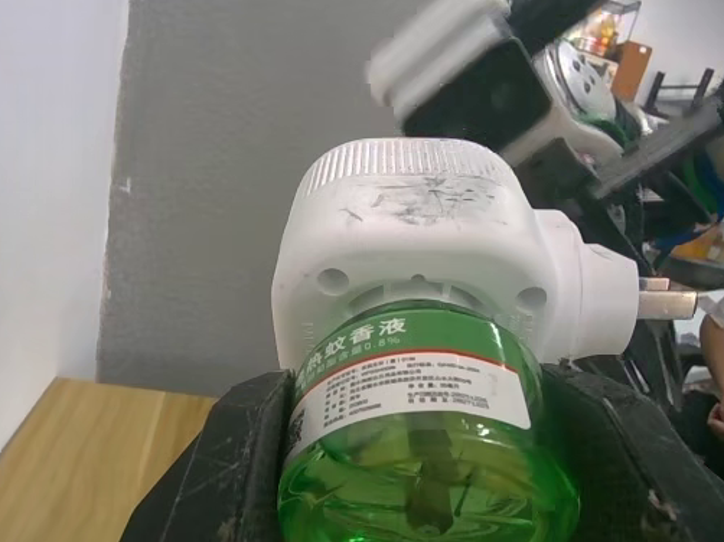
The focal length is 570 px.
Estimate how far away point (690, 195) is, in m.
0.27
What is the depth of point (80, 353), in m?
0.58
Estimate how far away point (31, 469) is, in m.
0.40
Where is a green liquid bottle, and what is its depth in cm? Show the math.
Pixel: (426, 487)
Edge pixels: (280, 493), (543, 415)
Span in the image = √((543 − 280)² + (493 − 415)²) = 274 px
Physical span ≈ 3.7 cm
Depth = focal length × physical span / span in the image = 570 × 3.7 / 274 = 7.7 cm
